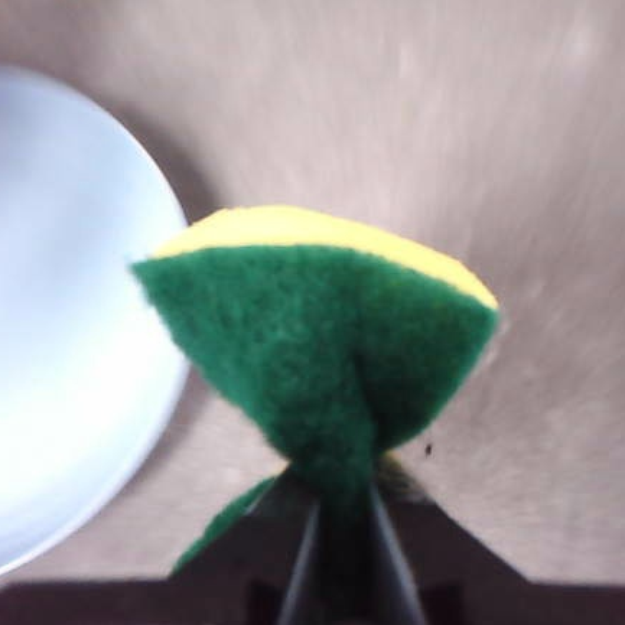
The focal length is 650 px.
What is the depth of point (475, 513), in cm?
24.5
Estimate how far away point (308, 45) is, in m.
0.29
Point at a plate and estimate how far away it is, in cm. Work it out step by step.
Pixel: (0, 334)
Edges: (29, 72), (29, 560)
Span in the image = 560 - 72 = 488 px
Actual span ≈ 18.9 cm
Depth = focal length * actual span / span in the image = 650 * 18.9 / 488 = 25.2 cm
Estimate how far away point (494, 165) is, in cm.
27.3
